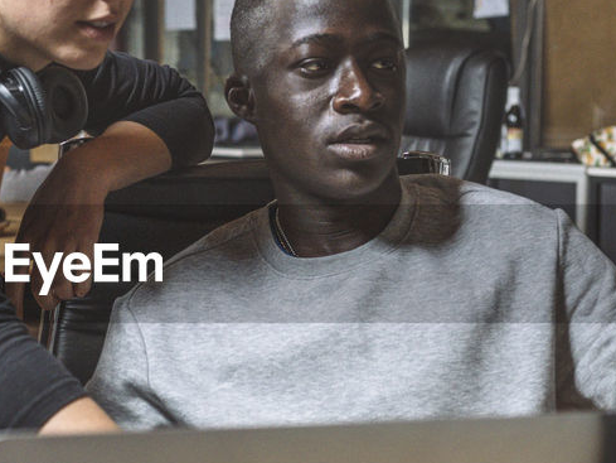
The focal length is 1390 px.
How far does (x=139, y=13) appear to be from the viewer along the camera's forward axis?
8005 millimetres

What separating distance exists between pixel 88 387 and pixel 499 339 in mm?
370

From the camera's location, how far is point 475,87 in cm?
322

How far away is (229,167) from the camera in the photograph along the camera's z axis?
141 centimetres

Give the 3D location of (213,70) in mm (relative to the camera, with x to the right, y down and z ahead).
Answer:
(-513, -871, 7524)

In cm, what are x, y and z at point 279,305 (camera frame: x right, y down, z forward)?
(-3, 7, 125)

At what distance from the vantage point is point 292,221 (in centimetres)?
133

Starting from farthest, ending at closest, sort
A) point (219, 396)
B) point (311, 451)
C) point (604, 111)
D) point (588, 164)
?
1. point (604, 111)
2. point (588, 164)
3. point (219, 396)
4. point (311, 451)

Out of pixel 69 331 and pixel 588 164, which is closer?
pixel 69 331

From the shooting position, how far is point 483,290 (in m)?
1.27

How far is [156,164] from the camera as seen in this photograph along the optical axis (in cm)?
136

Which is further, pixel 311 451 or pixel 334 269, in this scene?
pixel 334 269

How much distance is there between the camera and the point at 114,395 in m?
1.22

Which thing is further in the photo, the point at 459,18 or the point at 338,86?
the point at 459,18

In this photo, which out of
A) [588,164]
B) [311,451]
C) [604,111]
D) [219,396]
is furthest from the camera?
[604,111]

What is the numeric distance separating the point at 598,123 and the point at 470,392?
450 centimetres

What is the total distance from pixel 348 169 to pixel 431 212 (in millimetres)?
93

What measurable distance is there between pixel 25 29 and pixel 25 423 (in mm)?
433

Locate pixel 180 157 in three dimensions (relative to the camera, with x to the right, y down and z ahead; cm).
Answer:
(-13, -8, 141)

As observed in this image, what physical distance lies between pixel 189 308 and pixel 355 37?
30 centimetres

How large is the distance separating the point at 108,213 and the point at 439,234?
32cm

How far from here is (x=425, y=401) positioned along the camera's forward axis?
121cm

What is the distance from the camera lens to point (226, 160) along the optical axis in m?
1.43
